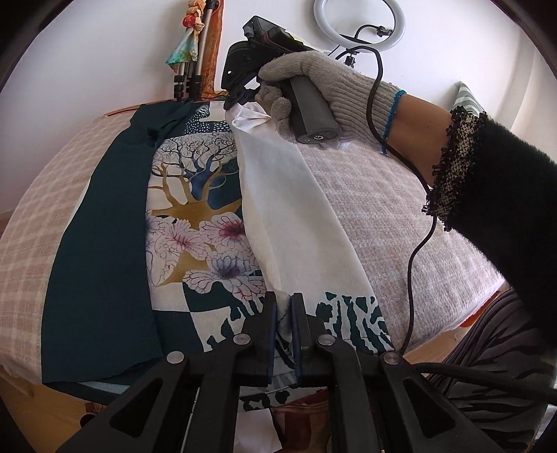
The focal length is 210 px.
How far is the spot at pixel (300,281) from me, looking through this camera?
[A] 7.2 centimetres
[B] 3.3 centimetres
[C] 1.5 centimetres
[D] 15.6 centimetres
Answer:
[D]
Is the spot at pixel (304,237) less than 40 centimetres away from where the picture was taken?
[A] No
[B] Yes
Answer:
[B]
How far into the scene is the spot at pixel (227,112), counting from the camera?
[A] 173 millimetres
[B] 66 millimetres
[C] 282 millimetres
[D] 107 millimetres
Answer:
[C]
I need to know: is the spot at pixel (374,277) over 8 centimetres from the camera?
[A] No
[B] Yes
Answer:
[B]
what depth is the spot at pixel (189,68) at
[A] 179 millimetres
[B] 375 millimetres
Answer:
[B]
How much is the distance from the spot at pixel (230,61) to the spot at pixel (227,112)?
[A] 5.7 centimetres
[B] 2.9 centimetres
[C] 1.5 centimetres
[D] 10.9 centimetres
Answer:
[D]
